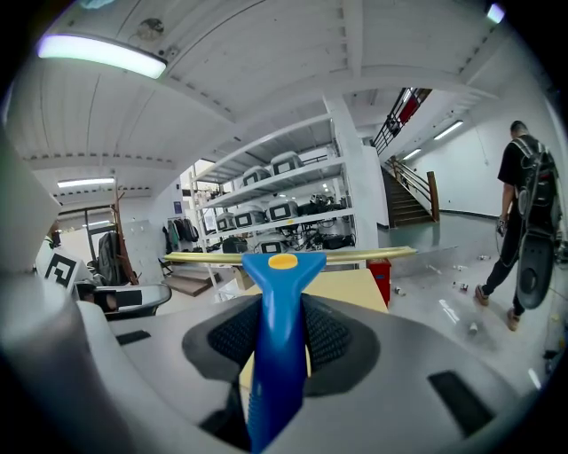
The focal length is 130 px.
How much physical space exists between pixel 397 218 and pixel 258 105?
3.97 metres

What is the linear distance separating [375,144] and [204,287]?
851.2 centimetres

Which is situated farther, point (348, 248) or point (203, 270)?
point (203, 270)

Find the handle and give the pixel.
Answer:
(277,346)

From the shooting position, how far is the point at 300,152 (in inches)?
63.28

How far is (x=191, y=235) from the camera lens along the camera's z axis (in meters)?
4.07

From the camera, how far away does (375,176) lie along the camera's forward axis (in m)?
2.80

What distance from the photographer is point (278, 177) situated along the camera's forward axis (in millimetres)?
1187

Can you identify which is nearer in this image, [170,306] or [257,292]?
[257,292]

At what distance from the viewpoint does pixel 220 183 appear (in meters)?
2.14

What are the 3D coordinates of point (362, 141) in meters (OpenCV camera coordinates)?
(3.990, -4.454, 5.495)

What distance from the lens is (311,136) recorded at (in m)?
1.28

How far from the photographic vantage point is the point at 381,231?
2.94 metres

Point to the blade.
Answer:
[365, 254]

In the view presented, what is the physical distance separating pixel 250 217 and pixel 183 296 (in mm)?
2198

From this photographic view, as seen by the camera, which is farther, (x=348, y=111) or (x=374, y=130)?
(x=374, y=130)

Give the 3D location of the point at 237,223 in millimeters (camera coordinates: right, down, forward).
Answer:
(-562, -76, 1577)

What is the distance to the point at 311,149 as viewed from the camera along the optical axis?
5.100 ft

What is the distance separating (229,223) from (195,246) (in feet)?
12.76
